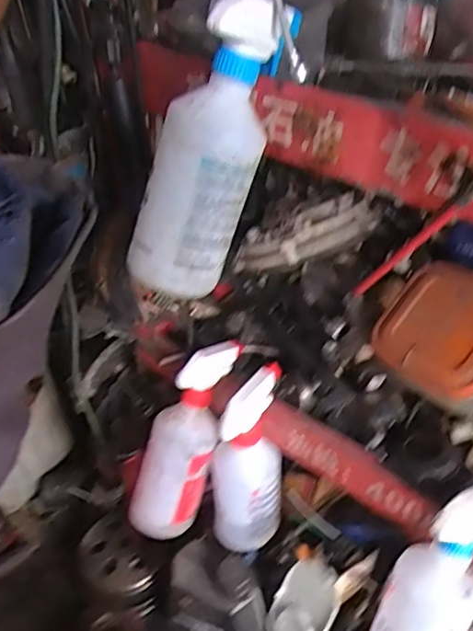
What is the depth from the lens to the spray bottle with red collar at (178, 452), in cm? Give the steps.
Edges: (211, 345), (156, 539)
Real size across the view ≈ 22.1 cm
Apparent size = √((211 − 156)² + (539 − 345)²) = 202 px
Focal length ≈ 550 px
Depth = focal length × real size / apparent size = 550 × 22.1 / 202 = 60.2 cm
